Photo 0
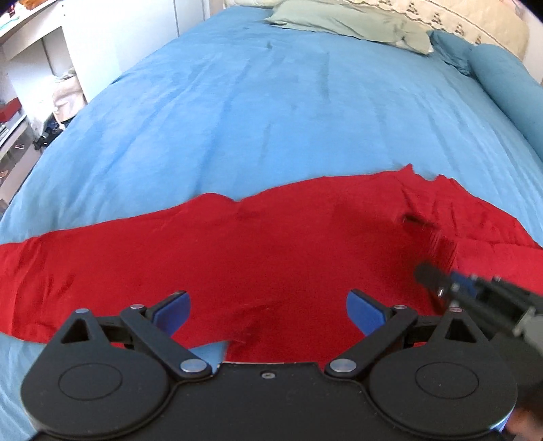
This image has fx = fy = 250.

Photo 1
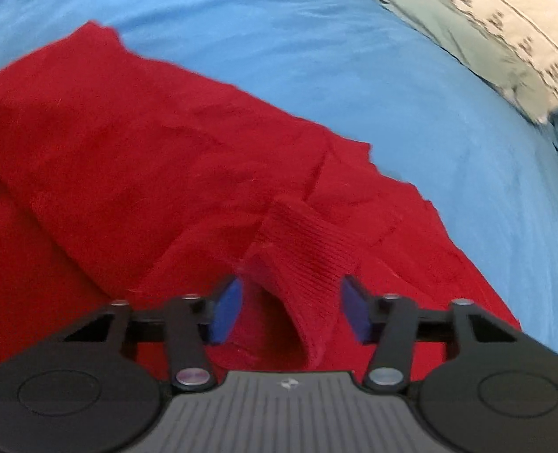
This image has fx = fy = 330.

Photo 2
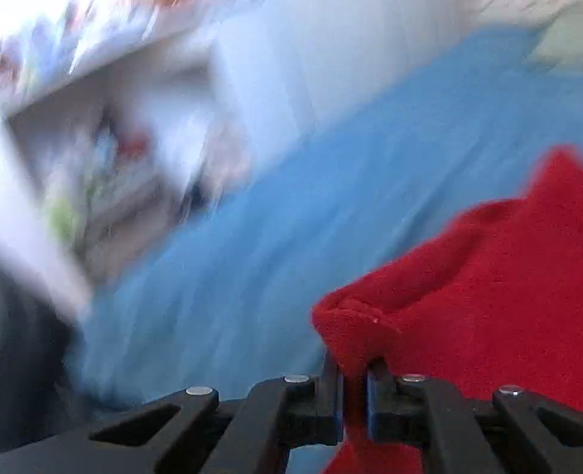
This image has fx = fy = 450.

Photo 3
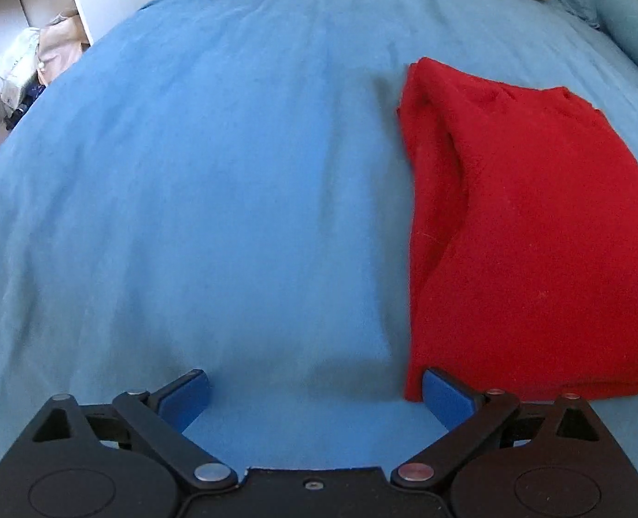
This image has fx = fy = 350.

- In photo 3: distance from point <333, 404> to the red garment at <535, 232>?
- approx. 14 cm
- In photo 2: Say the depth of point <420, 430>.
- approx. 9 cm
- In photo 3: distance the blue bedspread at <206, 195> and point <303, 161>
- approx. 5 cm
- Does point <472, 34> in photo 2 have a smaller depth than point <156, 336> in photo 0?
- no
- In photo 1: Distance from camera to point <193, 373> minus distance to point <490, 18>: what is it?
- approx. -77 cm
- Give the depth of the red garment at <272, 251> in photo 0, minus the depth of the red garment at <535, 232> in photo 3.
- 6 cm
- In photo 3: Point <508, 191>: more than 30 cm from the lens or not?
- no
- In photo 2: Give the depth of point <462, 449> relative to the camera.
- approx. 6 cm
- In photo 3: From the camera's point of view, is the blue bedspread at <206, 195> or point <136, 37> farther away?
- point <136, 37>
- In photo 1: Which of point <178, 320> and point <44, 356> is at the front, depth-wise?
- point <44, 356>
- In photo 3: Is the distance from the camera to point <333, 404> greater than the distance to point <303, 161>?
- no
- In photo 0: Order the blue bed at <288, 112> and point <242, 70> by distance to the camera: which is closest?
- the blue bed at <288, 112>
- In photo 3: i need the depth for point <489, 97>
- approx. 22 cm
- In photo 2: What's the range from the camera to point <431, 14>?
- approx. 127 cm
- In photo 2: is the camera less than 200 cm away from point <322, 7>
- yes
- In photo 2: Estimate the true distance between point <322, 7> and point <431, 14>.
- approx. 41 cm
